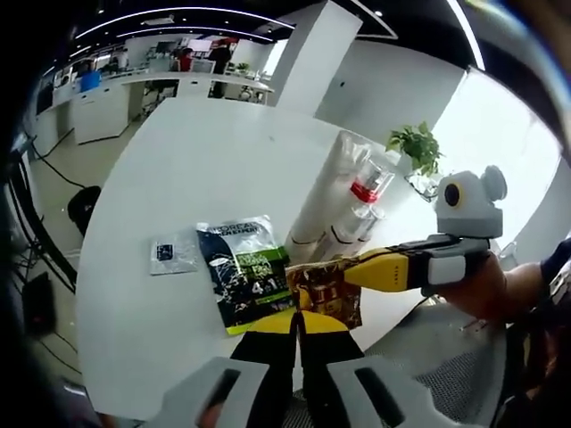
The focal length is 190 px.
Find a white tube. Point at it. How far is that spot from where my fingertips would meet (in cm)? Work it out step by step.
Where the fingertips would meet: pixel (290, 298), depth ≈ 12.4 cm
White tube: pixel (328, 192), depth ≈ 19.6 cm
Forward = object depth - fingertip depth = 19.6 - 12.4 = 7.2 cm
Right of the fingertips ≈ 3.9 cm
Down from the fingertips ≈ -8.6 cm
Distance = √(forward² + right² + down²) = √(7.2² + 3.9² + (-8.6)²) = 11.9 cm
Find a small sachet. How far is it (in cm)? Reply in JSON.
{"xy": [172, 254], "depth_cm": 20.3}
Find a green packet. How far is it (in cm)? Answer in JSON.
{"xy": [245, 272], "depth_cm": 22.6}
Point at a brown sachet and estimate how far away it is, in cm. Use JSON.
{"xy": [328, 294], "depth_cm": 13.8}
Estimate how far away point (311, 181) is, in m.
0.455
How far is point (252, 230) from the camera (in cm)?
27.7
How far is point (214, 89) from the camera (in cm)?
282.2
